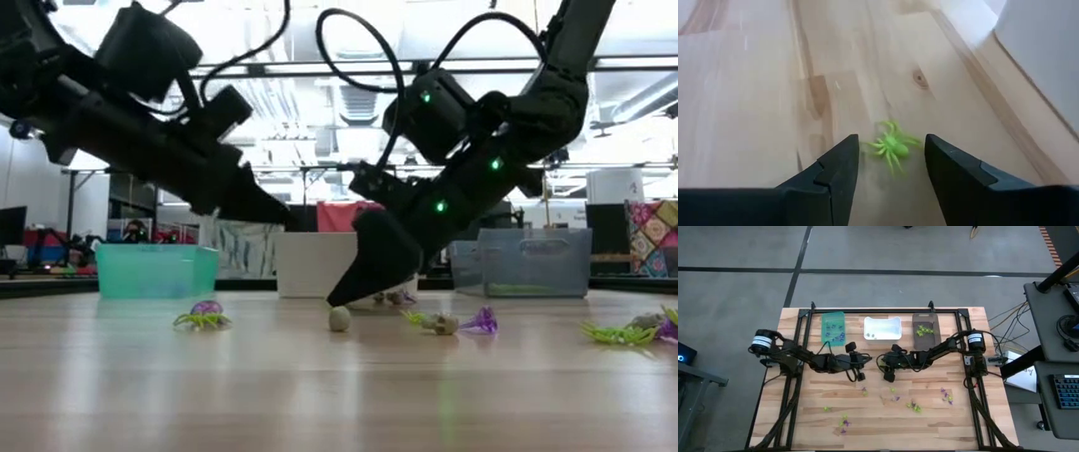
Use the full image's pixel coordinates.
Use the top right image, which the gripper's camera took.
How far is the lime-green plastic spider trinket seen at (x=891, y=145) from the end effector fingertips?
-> 0.004 meters.
